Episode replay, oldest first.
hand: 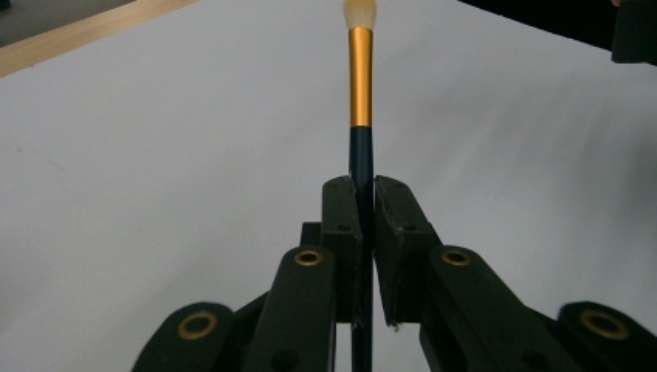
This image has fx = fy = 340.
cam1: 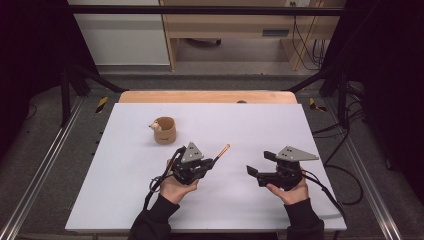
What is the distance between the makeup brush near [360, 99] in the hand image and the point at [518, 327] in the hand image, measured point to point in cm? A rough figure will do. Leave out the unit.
7

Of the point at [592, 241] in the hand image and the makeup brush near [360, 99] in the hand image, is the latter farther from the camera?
no

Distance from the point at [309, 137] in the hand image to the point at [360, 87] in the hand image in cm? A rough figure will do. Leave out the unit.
16

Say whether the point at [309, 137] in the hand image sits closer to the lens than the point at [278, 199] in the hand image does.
no

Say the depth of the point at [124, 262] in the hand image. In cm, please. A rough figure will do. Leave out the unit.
19

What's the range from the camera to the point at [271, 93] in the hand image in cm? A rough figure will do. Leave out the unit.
29

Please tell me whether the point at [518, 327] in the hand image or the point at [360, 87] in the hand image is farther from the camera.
point at [360, 87] in the hand image

